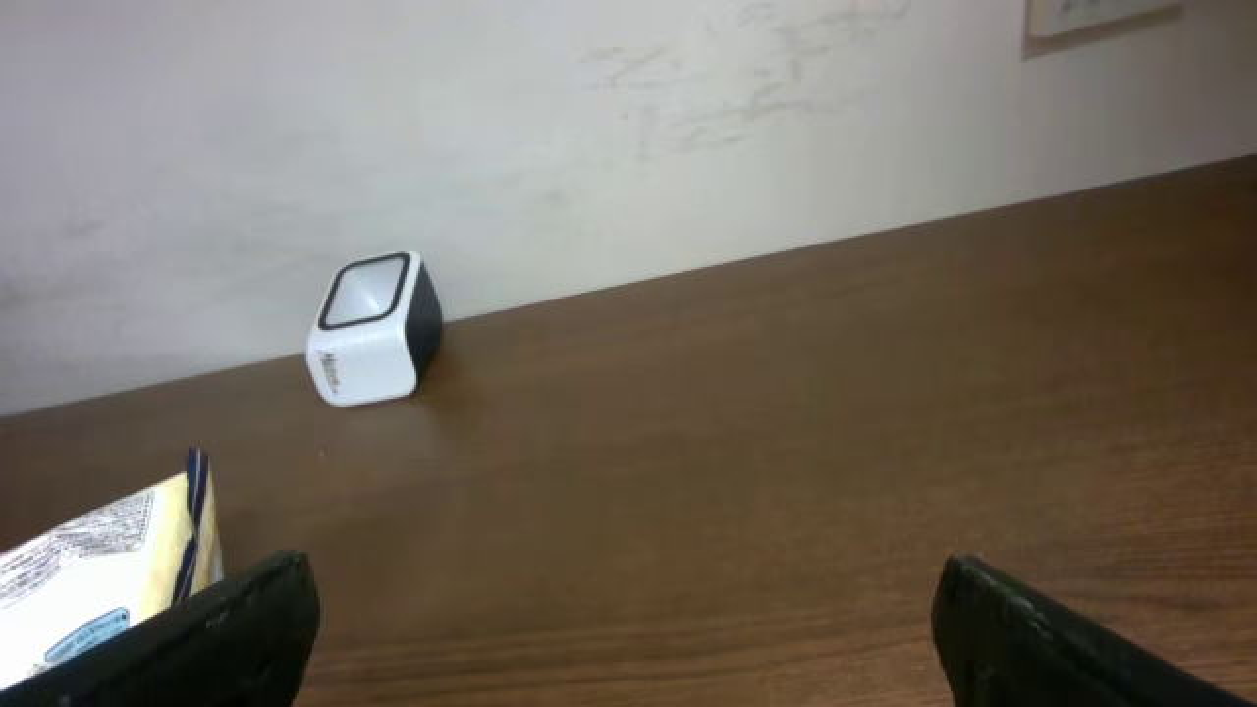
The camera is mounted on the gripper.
For the small white cube scanner, the width is 115 millimeters.
